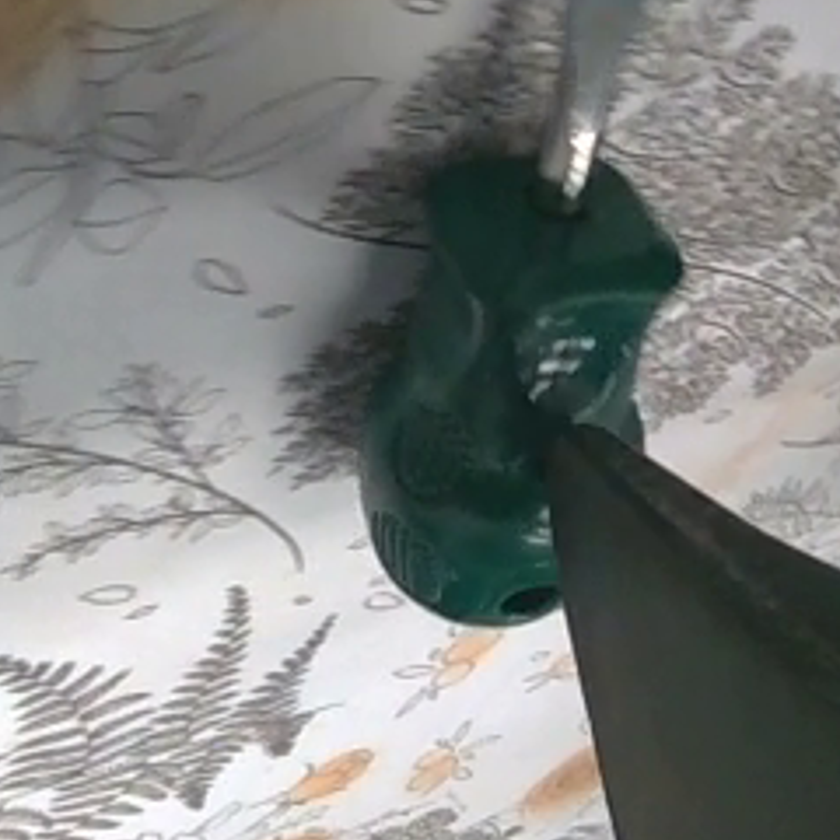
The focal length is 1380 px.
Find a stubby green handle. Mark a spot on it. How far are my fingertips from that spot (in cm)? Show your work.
Where the fingertips would meet: pixel (257, 452), depth: about 14.9 cm
Stubby green handle: pixel (533, 306), depth: about 14.1 cm
Ahead = object depth - fingertip depth = 14.1 - 14.9 = -0.8 cm
Right of the fingertips: about 2.8 cm
Down from the fingertips: about -1.6 cm
Distance = sqrt(ahead^2 + right^2 + down^2) = sqrt((-0.8)^2 + 2.8^2 + (-1.6)^2) = 3.3 cm
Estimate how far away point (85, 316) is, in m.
0.146
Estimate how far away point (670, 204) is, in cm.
18.3
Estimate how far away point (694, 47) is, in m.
0.160
